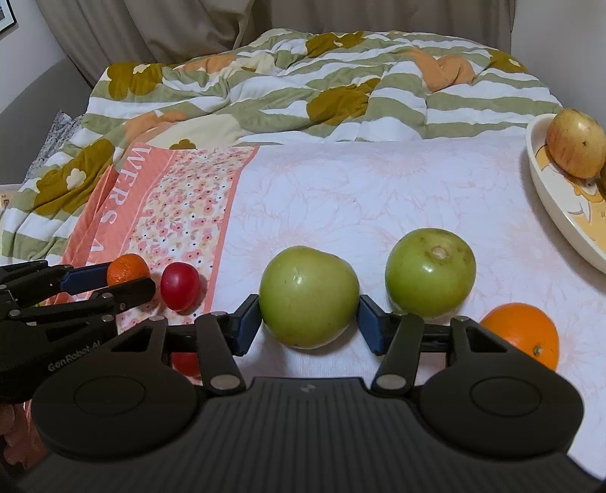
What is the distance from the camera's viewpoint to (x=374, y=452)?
0.120ft

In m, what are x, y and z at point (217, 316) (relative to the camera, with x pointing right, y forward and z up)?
(-0.034, 0.102, -0.032)

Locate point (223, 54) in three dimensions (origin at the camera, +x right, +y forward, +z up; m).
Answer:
(-0.331, 0.935, 0.717)

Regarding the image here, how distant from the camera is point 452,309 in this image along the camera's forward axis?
13.2 cm

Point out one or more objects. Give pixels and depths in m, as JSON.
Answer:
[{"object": "green apple", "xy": [309, 296], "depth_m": 0.119}]

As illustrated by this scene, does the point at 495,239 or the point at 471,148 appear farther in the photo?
the point at 471,148

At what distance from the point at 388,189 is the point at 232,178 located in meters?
0.141

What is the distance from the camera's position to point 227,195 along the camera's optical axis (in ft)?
0.798

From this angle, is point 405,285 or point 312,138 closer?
point 405,285

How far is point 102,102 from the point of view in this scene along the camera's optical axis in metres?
0.719

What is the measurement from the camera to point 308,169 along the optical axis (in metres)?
0.243

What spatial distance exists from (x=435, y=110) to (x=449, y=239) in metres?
0.573

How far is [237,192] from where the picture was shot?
24.3 cm

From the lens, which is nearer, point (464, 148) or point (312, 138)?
point (464, 148)

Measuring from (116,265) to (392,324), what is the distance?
18.3 centimetres

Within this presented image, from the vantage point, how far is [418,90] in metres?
0.564

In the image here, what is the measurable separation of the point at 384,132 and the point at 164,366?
49.3 cm

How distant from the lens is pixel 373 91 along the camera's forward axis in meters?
0.564
